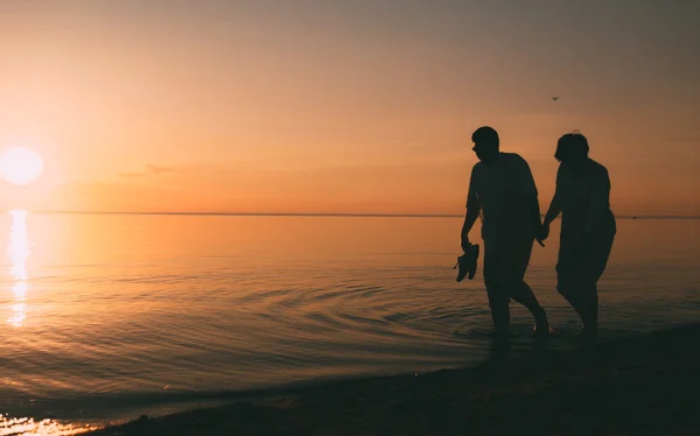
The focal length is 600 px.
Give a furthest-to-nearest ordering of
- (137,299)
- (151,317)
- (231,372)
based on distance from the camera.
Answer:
(137,299), (151,317), (231,372)

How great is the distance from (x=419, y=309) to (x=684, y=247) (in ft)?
93.1

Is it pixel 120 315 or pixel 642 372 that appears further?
pixel 120 315

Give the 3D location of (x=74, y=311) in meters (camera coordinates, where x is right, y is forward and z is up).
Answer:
(-4.75, 10.26, -1.62)

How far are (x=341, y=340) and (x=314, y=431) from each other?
12.7ft

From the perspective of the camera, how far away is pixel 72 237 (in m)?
50.7

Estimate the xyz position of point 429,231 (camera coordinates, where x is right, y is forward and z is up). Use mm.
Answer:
(8615, 64188, -1446)

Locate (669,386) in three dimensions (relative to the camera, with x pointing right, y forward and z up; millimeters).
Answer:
(2286, 4266, -1208)

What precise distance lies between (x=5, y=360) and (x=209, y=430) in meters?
3.94

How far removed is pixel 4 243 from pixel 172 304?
36.8 metres

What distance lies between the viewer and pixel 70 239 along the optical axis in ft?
151

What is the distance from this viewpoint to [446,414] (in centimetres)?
395

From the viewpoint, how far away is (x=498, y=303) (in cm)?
720

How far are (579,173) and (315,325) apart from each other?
428 centimetres

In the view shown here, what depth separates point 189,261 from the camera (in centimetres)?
2269

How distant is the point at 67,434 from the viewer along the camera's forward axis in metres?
4.27

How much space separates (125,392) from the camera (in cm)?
539

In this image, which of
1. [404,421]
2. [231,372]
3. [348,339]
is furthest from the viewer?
[348,339]

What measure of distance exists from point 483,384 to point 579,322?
458 cm

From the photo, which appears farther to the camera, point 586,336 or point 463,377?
point 586,336

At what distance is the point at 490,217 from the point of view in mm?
6977

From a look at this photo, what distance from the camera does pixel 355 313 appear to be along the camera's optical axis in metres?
9.95

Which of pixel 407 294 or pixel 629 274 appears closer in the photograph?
pixel 407 294
